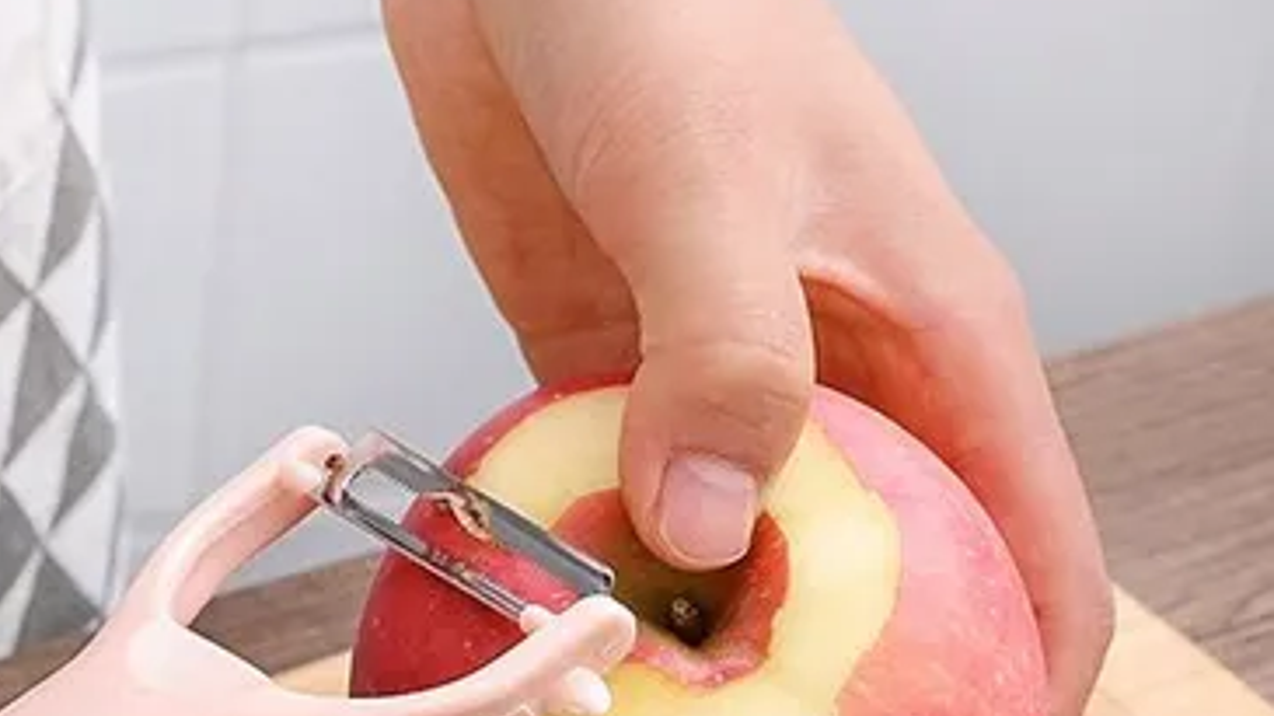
Query: How wide does the metal peeler blade measure?
Result: 12 mm.
Query: What's the camera depth reading for the metal peeler blade?
Result: 695 mm.
